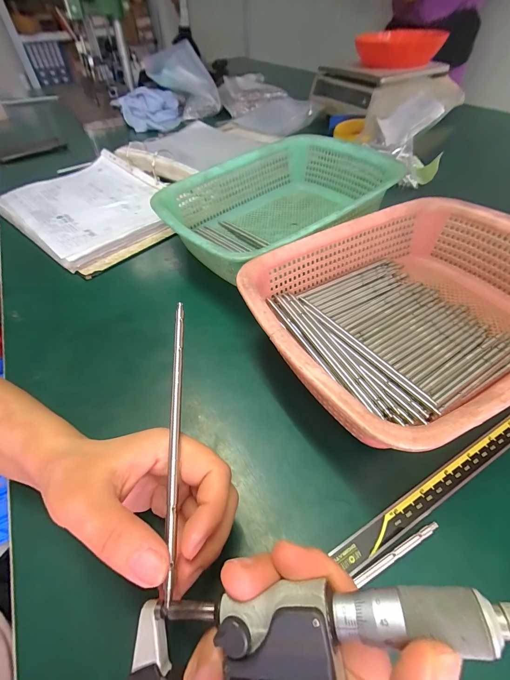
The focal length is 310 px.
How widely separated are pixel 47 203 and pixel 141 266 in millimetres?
238

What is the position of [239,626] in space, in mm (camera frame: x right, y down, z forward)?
(-6, 107, 114)

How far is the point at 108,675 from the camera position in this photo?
18.0 cm

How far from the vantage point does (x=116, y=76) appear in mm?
1124

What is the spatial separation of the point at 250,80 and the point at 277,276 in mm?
930

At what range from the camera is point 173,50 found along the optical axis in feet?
2.428

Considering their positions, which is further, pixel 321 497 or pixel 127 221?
pixel 127 221

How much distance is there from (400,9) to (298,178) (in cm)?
111.8

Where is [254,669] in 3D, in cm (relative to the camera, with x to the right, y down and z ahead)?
(0.0, 11.8, 10.9)

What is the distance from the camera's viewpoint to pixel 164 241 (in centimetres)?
46.7

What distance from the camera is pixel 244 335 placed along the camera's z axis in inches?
13.29

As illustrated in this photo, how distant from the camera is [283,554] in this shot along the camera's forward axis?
4.89 inches

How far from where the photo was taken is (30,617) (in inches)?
7.44

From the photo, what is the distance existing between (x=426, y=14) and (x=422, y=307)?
4.625 feet

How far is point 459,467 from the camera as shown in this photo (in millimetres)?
227

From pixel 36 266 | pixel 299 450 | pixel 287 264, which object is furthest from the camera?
pixel 36 266

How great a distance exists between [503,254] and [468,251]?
3.4 centimetres

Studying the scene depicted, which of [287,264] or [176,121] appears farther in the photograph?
[176,121]

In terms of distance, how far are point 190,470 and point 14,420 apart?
13.2 cm

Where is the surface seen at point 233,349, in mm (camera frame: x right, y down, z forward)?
(-23, 10, 331)

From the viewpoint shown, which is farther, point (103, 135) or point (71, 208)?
point (103, 135)

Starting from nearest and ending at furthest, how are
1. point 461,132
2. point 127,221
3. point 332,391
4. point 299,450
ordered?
point 332,391
point 299,450
point 127,221
point 461,132

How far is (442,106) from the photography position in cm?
54.1
